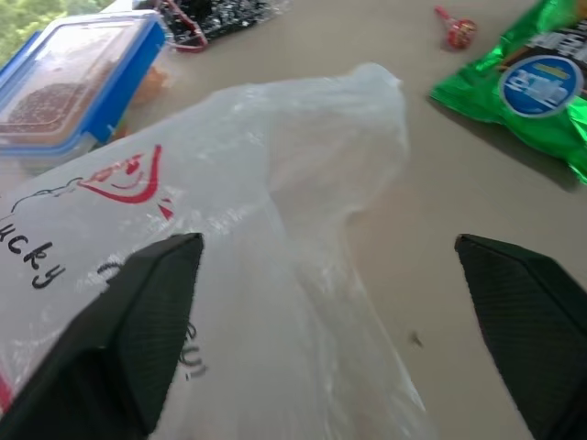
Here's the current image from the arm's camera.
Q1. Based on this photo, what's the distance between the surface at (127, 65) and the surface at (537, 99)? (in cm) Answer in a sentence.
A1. The actual distance between the surface at (127, 65) and the surface at (537, 99) is close to 31.3 cm.

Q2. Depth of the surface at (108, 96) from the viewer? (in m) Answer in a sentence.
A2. The camera is separated from the surface at (108, 96) by 0.287 m.

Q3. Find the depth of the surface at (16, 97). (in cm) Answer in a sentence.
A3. The surface at (16, 97) appears at a camera distance of 29.9 cm.

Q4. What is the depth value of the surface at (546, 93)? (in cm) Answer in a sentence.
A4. Looking through the camera, the surface at (546, 93) is about 23.2 cm away.

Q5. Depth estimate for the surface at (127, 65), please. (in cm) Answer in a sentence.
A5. The surface at (127, 65) has a depth from the camera of 30.3 cm.

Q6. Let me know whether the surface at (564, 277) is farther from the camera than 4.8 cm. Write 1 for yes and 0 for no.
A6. 1

